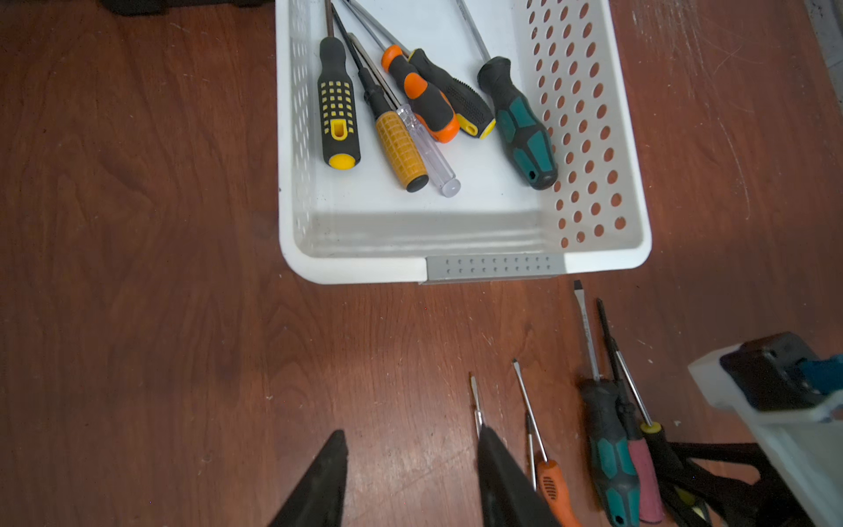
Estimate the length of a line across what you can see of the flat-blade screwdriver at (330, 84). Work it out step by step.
True size ≈ 2.4 cm
Endpoints: (317, 86), (352, 83)
Size in pixels = √((352 - 317)² + (86 - 83)²) = 35 px
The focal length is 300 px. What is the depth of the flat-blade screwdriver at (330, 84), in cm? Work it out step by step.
Distance from the camera = focal length × true size / size in pixels = 300 × 2.4 / 35 = 20.6 cm
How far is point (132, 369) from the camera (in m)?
0.18
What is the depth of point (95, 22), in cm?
20.1
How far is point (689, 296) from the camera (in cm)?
29.0
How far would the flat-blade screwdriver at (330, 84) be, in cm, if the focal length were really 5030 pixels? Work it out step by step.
Distance from the camera = focal length × true size / size in pixels = 5030 × 2.4 / 35 = 344.9 cm
